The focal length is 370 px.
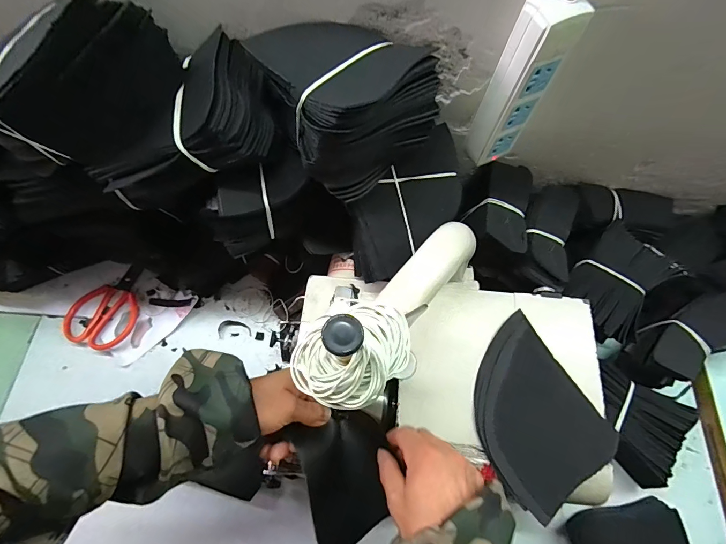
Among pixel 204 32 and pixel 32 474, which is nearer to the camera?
pixel 32 474

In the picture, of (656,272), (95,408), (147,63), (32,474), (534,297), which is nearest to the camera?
(32,474)

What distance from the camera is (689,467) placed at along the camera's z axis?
0.497 metres

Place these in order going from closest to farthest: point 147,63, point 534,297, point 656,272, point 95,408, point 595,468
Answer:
point 95,408
point 147,63
point 595,468
point 534,297
point 656,272

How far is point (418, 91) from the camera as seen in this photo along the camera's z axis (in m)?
0.328

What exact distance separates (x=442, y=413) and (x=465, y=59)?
37.3cm

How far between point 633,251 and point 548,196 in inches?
5.55

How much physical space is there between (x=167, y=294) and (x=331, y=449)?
1.284ft

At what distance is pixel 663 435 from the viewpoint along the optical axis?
0.469 meters

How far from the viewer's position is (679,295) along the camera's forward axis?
1.750 feet

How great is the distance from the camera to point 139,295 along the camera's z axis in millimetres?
588

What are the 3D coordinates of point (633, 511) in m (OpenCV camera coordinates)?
(0.333, 0.295, 0.451)

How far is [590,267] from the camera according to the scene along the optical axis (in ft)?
1.604

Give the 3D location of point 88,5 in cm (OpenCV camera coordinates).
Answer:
(-20.0, -19.4, 26.7)

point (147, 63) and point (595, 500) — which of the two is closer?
point (147, 63)

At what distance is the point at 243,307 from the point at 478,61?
46.8 centimetres

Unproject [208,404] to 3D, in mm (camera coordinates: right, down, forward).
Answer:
(-125, 107, 296)

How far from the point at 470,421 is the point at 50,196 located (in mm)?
504

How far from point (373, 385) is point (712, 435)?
0.580 m

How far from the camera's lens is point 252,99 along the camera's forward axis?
0.360 m

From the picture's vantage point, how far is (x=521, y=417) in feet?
1.265

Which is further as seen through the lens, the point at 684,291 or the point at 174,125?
the point at 684,291

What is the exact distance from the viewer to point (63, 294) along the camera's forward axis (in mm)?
591
